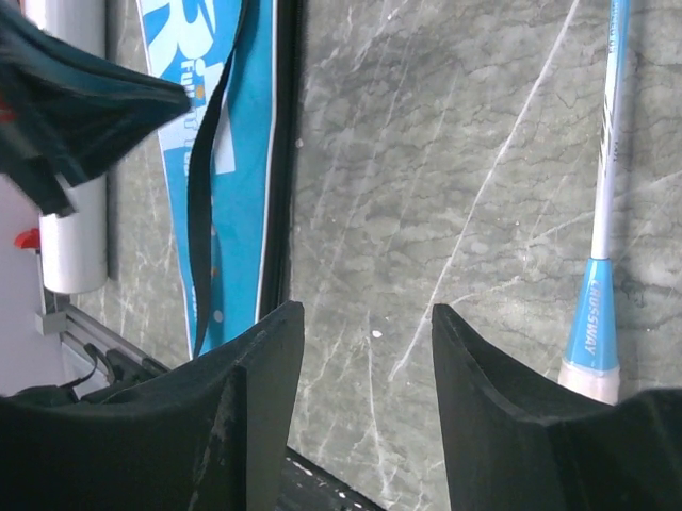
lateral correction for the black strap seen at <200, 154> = 14 cm left
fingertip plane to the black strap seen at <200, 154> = 21 cm
